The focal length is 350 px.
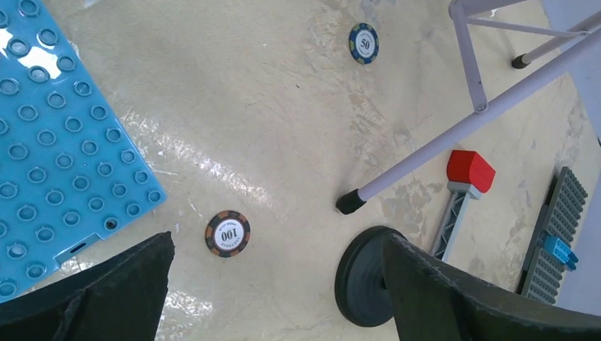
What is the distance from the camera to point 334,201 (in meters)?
0.363

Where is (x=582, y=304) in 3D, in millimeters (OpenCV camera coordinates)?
(607, 288, 753)

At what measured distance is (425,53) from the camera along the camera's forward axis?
16.63 inches

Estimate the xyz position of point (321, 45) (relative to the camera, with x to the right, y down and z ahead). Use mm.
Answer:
(19, -117, 334)

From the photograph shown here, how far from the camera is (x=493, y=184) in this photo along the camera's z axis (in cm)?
54.6

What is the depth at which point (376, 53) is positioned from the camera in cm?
37.3

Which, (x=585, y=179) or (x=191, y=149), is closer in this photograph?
(x=191, y=149)

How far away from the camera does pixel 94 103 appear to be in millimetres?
218

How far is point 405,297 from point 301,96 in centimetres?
24.1

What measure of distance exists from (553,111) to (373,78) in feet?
1.527

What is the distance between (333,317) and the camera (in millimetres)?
379

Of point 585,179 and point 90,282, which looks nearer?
point 90,282

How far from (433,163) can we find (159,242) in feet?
1.292

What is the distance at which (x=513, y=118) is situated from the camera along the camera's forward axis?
56.1 centimetres

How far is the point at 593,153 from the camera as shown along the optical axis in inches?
30.72

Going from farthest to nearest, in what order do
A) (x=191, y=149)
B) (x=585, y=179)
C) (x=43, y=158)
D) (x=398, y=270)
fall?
(x=585, y=179) → (x=191, y=149) → (x=43, y=158) → (x=398, y=270)

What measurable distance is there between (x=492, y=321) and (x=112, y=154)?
0.749ft
